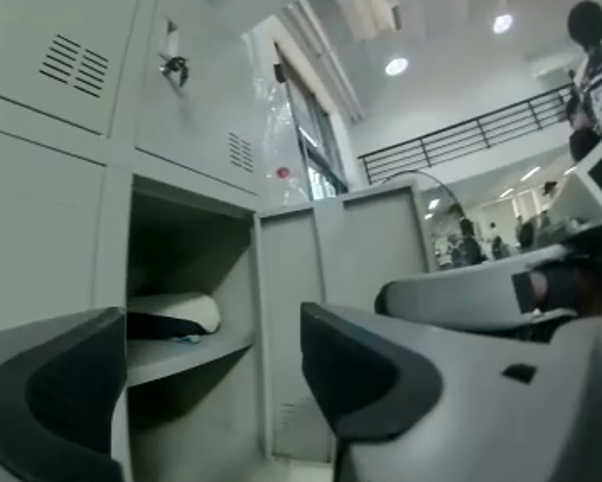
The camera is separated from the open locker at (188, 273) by 0.536 metres.
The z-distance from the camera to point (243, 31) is 1.179 metres.
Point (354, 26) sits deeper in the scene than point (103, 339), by 3.828 metres.
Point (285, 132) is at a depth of 0.856 metres.
